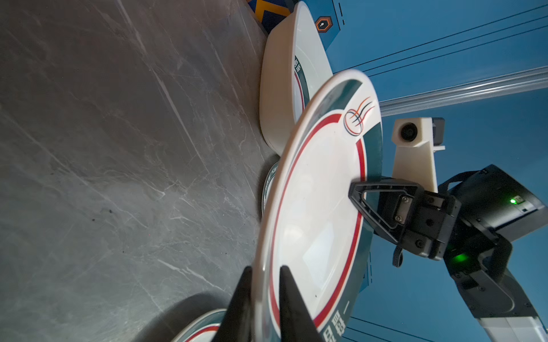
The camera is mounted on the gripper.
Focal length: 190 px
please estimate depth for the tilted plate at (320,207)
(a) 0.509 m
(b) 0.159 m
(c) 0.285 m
(b) 0.159 m
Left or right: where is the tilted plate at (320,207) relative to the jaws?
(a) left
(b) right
(b) right
